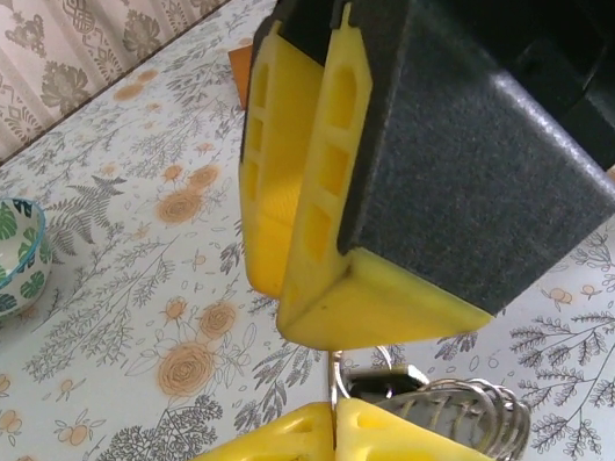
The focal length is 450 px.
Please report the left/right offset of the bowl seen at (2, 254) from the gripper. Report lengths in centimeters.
29.1cm to the left.
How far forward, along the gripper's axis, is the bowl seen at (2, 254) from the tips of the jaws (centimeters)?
28.8cm.
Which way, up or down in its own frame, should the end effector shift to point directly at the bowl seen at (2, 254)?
Down.
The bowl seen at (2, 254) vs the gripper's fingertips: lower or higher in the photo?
Higher.
